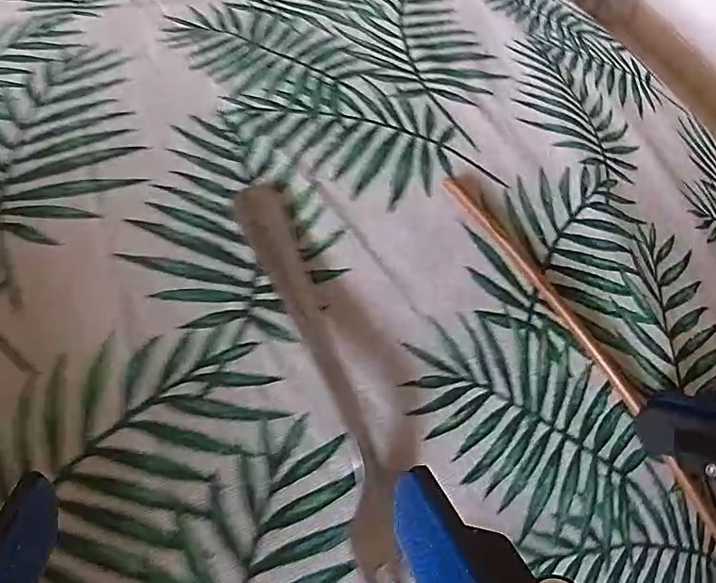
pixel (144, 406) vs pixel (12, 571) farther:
pixel (144, 406)
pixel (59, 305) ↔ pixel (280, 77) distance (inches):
6
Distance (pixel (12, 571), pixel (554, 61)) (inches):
14
